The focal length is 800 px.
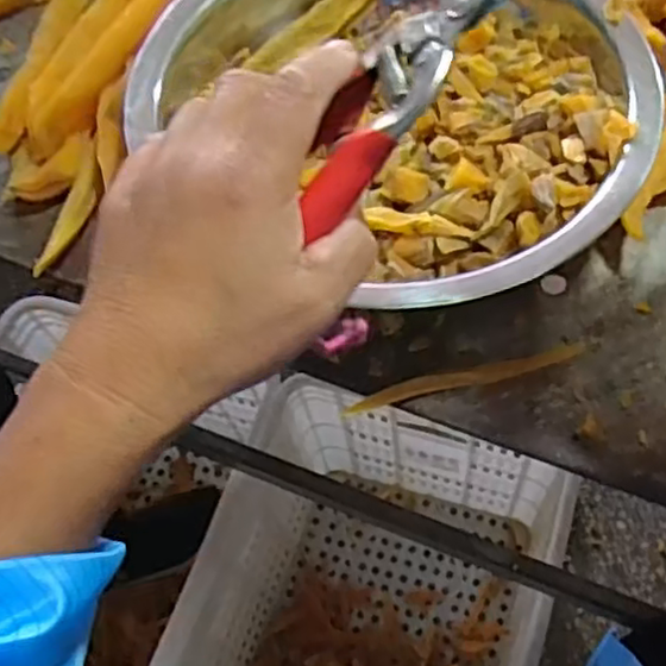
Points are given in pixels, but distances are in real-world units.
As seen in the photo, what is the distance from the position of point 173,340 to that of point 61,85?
304 millimetres

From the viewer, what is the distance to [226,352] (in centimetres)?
26.2

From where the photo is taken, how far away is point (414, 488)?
3.670 ft

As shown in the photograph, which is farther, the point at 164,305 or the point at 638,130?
the point at 638,130

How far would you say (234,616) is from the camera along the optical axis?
0.95 meters

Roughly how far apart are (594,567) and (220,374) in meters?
0.95

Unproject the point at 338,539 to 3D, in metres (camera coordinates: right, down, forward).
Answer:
(0.009, 0.294, 1.123)

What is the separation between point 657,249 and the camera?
0.45 metres

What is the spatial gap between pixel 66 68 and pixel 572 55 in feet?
0.96

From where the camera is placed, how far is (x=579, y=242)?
38.3cm

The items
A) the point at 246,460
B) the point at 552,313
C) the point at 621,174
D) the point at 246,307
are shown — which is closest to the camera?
the point at 246,307

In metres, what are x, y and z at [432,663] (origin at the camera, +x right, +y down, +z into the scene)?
(0.131, 0.440, 1.021)

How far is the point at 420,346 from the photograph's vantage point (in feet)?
1.43

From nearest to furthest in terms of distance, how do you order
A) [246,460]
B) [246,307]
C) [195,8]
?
[246,307] < [195,8] < [246,460]

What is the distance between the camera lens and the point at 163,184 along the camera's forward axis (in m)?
0.28

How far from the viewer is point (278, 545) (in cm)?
105.7

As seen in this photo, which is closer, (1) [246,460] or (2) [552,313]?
(2) [552,313]

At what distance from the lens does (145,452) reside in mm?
259

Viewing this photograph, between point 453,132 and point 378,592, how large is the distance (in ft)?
2.58

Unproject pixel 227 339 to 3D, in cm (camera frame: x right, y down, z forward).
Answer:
(-3.2, 0.3, 26.1)

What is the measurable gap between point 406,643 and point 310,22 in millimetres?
816

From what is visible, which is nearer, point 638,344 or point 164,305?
point 164,305
